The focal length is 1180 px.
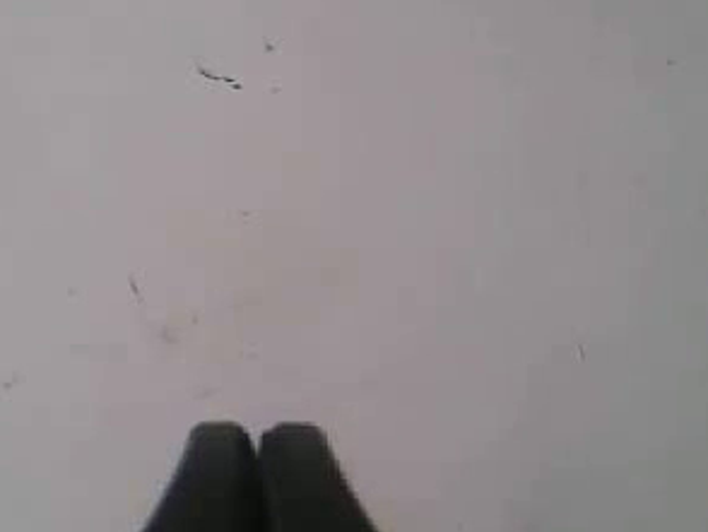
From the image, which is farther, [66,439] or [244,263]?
[244,263]

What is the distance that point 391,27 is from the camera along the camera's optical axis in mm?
314

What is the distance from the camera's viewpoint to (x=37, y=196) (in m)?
0.285

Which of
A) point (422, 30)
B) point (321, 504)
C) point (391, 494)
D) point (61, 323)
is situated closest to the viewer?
point (321, 504)

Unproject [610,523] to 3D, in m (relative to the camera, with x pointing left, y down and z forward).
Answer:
(-0.046, 0.047, 0.226)

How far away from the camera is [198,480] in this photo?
0.102 m

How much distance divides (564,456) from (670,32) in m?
0.125

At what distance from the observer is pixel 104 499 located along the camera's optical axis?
23.5 centimetres

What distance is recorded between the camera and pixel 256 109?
0.299 metres

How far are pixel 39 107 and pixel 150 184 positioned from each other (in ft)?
0.146

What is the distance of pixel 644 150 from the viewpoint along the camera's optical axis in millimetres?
282

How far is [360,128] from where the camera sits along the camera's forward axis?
29.2cm

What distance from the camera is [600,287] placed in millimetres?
259

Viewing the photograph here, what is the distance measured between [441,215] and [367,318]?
0.033m

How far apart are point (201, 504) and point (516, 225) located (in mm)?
182

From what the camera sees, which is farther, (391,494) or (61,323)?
(61,323)

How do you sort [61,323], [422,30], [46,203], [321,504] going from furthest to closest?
[422,30], [46,203], [61,323], [321,504]

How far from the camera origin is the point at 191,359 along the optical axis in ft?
0.831

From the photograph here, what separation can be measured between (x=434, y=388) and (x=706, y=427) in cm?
5.1

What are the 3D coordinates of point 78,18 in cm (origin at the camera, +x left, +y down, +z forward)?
(7.8, -7.0, 32.6)

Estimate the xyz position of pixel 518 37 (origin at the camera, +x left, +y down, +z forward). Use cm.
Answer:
(-4.2, -5.9, 30.8)

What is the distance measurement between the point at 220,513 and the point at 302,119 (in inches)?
8.14
